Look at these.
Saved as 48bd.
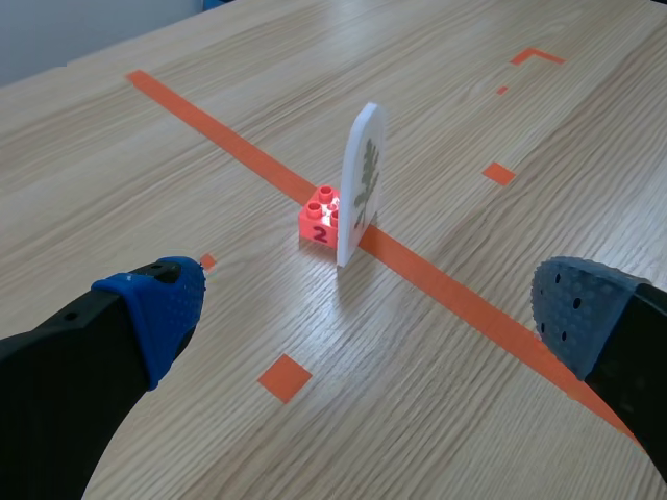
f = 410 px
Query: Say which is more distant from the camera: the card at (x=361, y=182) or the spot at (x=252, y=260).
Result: the spot at (x=252, y=260)
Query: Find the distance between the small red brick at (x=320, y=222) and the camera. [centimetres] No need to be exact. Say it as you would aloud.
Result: twenty-five centimetres
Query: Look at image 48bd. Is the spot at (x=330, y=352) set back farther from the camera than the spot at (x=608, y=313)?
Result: yes
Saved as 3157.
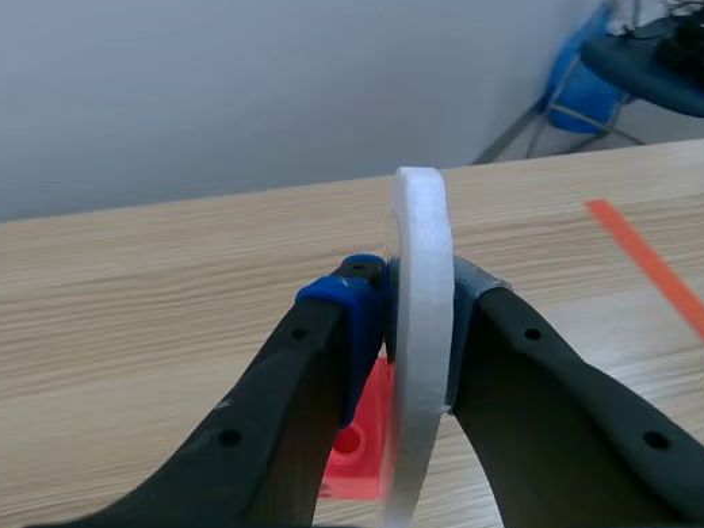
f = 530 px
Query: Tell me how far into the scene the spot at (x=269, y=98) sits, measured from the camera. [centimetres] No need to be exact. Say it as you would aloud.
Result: seventy-five centimetres
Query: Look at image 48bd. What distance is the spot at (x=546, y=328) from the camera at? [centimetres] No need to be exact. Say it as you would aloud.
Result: ten centimetres
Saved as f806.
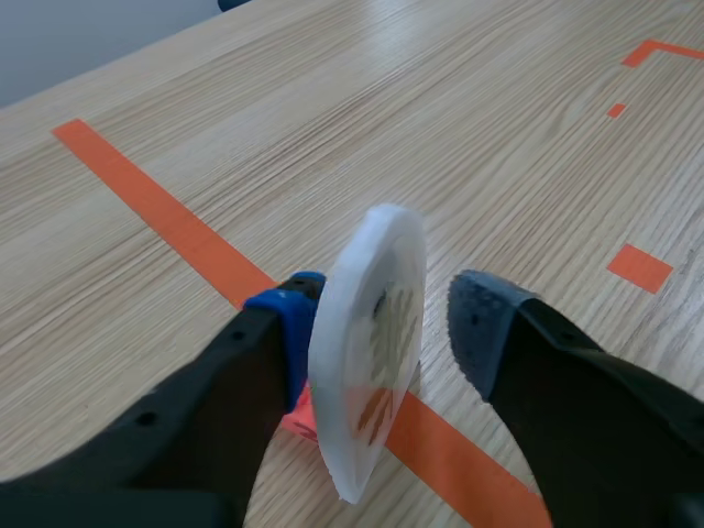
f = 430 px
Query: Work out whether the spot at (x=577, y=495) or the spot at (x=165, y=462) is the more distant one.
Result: the spot at (x=577, y=495)
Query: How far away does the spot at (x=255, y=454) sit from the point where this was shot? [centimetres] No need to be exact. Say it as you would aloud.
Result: ten centimetres
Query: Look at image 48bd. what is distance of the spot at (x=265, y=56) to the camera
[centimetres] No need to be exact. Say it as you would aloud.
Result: forty-one centimetres
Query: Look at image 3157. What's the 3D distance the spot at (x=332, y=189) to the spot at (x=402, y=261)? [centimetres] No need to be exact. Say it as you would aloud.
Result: thirty-two centimetres
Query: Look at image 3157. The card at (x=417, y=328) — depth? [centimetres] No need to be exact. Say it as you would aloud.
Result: eight centimetres
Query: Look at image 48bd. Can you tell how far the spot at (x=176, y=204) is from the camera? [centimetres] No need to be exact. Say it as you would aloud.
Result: twenty-eight centimetres
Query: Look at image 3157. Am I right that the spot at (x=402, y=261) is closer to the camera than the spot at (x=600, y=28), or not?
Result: yes
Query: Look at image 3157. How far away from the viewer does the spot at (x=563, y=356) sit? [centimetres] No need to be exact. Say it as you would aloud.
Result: eight centimetres
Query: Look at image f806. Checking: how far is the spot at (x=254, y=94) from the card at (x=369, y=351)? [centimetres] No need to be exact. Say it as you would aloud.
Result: twenty-six centimetres
